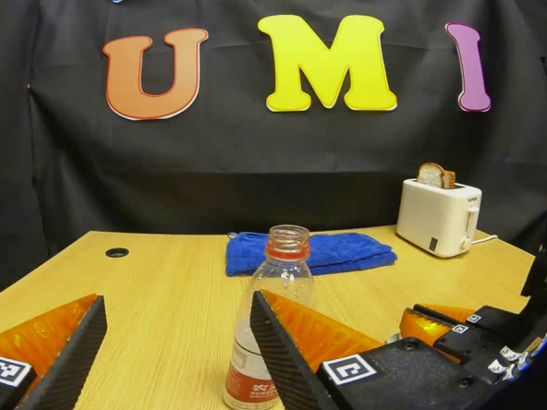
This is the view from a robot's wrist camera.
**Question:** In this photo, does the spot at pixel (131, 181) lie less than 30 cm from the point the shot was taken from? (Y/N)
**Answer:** N

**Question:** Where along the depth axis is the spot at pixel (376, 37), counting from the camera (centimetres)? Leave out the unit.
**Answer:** 64.7

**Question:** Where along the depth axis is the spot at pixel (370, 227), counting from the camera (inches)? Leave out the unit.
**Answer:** 31.1

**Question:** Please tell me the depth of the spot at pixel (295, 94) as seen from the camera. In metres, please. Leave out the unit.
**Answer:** 0.666

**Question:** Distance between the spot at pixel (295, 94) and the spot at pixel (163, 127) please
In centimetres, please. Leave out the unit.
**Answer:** 34.2

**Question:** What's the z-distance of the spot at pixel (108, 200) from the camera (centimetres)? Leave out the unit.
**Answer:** 71.7

